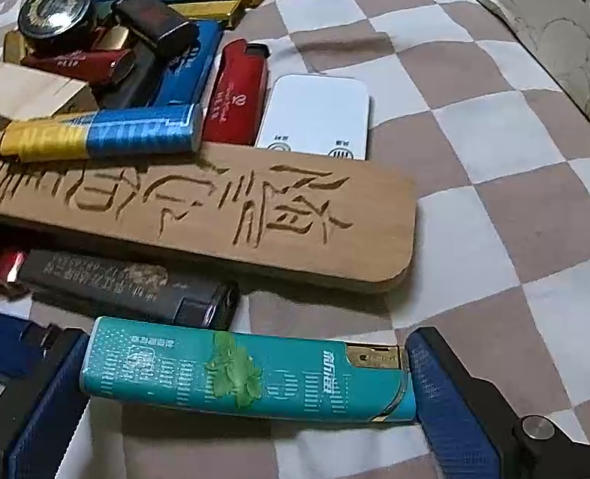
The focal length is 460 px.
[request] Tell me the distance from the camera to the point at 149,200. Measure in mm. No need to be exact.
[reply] 139 millimetres
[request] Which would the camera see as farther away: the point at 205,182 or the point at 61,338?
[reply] the point at 205,182
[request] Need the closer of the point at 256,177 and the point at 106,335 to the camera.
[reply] the point at 106,335
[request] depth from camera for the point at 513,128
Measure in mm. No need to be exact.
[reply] 152 millimetres
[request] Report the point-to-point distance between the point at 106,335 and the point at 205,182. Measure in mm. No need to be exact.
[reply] 58 millimetres
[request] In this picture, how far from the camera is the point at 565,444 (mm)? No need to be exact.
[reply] 69 millimetres
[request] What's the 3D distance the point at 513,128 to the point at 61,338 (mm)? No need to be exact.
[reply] 159 millimetres
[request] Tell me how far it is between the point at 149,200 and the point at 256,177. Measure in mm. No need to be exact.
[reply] 34 millimetres
